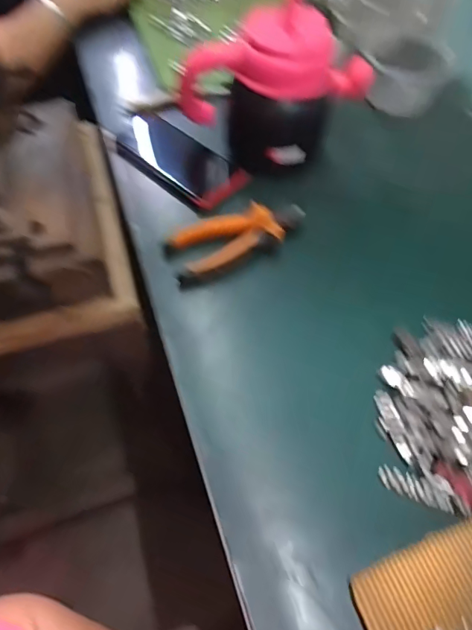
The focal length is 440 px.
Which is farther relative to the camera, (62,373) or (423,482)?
(62,373)

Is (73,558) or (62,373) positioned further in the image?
(62,373)

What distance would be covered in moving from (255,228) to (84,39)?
17.86 inches

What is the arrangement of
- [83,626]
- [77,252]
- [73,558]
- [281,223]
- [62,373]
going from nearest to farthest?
1. [83,626]
2. [77,252]
3. [281,223]
4. [73,558]
5. [62,373]

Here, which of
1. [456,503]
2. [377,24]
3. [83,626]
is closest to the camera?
[83,626]

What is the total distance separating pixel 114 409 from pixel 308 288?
0.61 m

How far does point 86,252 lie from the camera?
39.9 cm

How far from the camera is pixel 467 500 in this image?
0.33m

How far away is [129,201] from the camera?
49.8cm

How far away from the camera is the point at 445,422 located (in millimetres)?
351

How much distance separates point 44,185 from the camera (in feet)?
1.40

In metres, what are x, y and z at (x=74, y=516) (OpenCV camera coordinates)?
(-0.335, 0.419, 0.924)

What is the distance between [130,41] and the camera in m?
0.72

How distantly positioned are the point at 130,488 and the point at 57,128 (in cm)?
75.7

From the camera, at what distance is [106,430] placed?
107.8cm

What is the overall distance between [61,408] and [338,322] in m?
0.71

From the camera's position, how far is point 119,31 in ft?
2.28

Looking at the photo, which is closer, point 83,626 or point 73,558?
point 83,626

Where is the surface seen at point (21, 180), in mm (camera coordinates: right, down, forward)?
(-200, -126, 416)

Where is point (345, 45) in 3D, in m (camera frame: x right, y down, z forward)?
(0.157, -0.384, 0.633)

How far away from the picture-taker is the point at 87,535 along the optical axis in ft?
3.05

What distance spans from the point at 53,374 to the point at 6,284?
728 mm

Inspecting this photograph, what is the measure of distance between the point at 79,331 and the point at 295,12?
370mm
